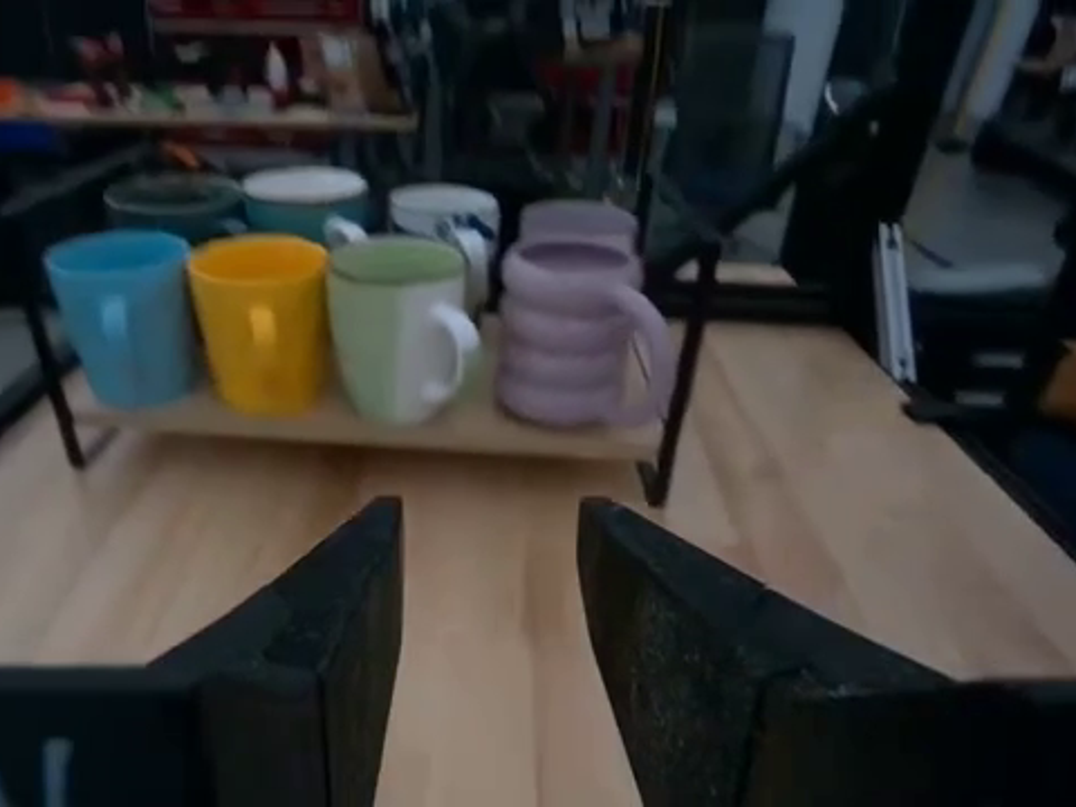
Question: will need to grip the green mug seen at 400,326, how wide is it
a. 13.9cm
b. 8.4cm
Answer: b

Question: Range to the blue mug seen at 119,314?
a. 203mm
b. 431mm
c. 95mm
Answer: b

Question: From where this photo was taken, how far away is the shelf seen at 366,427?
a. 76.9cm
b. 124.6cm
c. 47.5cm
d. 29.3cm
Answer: c

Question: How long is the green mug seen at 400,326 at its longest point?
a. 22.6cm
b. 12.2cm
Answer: b

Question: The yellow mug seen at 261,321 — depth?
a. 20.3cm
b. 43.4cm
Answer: b

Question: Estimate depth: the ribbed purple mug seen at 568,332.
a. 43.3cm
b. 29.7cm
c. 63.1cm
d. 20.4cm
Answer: a

